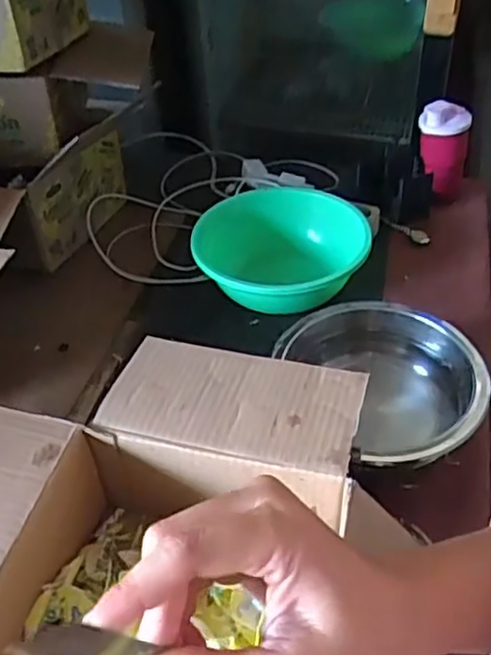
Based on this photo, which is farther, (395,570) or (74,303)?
(74,303)

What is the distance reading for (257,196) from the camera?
0.95 meters

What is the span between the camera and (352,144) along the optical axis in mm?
1334

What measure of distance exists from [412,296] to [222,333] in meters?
0.29

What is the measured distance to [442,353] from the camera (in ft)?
2.41

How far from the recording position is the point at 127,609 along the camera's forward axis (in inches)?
8.03

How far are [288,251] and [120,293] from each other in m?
0.24

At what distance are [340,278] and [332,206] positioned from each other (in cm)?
16.5

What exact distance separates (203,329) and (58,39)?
436mm

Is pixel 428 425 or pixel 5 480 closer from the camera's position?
pixel 5 480

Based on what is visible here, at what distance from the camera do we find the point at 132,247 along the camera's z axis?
1.01 metres

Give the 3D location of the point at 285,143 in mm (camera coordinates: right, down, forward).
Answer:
(83, -380, 1374)

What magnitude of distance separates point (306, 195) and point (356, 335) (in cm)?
25.7

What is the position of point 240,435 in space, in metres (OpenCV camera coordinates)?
(-0.004, 0.093, 0.575)

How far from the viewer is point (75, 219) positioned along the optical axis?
96.2cm

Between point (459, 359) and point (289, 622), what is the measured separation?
0.55 metres

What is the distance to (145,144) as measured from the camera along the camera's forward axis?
3.907ft

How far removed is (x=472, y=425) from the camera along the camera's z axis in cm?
64.6

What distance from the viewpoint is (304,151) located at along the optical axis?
1.39m

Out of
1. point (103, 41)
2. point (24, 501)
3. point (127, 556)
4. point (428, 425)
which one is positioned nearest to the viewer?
point (24, 501)

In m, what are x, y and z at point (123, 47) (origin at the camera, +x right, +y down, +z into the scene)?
(-0.190, -0.437, 1.044)

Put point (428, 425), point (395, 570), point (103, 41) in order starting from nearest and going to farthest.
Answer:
point (395, 570), point (428, 425), point (103, 41)
